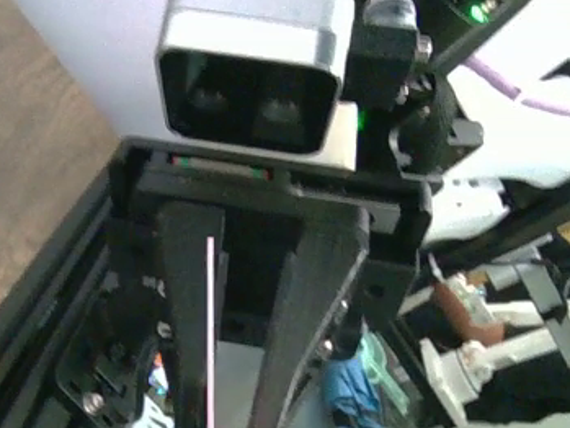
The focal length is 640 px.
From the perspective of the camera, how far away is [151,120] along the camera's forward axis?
0.74m

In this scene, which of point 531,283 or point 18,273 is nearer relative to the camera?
point 18,273

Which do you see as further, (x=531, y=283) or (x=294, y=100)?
(x=531, y=283)

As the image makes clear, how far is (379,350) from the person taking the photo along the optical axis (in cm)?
104.2

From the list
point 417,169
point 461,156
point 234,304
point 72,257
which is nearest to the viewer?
point 234,304

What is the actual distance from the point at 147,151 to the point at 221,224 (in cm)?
3.9

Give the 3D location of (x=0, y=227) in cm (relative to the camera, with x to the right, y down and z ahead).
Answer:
(-20.5, 0.9, 44.3)

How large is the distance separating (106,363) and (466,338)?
1151 millimetres

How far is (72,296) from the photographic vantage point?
18.76 inches

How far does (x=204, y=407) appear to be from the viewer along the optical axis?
15.7 cm

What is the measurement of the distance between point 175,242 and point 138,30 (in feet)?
1.89

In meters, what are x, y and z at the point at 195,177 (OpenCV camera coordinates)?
(-0.028, -0.011, 0.196)

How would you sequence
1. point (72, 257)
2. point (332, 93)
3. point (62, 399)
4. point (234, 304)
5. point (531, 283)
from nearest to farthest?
point (332, 93) → point (234, 304) → point (62, 399) → point (72, 257) → point (531, 283)

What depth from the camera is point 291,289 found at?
17.6cm

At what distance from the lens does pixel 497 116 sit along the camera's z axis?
41.8 centimetres

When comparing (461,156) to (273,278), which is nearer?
(273,278)

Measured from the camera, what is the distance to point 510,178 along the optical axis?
1.731 ft

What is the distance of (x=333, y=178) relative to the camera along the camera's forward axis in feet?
0.67

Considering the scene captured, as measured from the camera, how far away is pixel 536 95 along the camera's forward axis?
0.44m

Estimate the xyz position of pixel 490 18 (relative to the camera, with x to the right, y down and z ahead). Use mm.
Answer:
(69, -66, 235)

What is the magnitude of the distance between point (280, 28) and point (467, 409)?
1.49 m

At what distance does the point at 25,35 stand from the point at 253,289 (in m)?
0.52

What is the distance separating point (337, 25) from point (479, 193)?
387 mm
